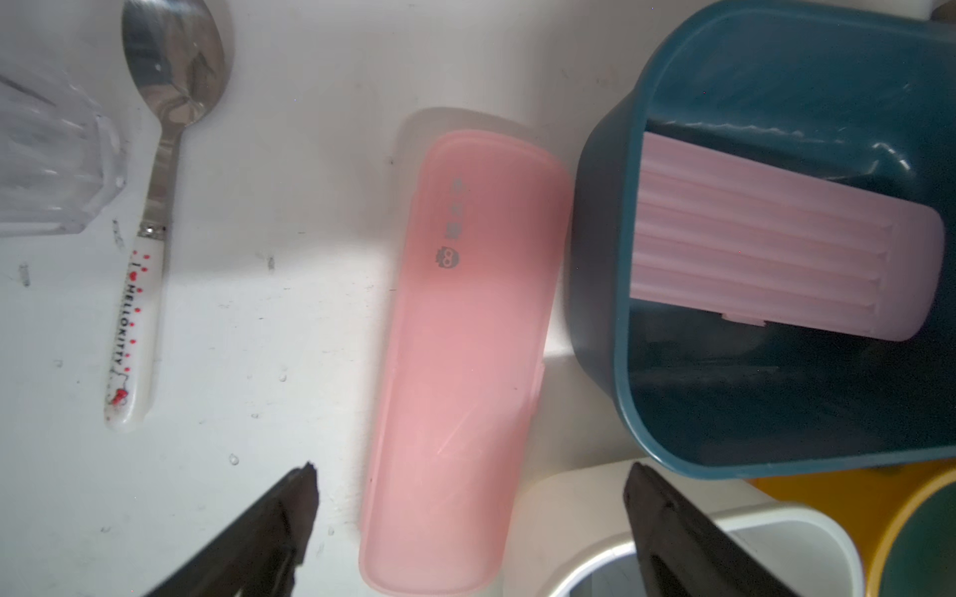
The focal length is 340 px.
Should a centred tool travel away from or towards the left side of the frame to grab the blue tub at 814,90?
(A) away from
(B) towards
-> A
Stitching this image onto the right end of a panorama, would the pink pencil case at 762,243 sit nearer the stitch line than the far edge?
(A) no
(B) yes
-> A
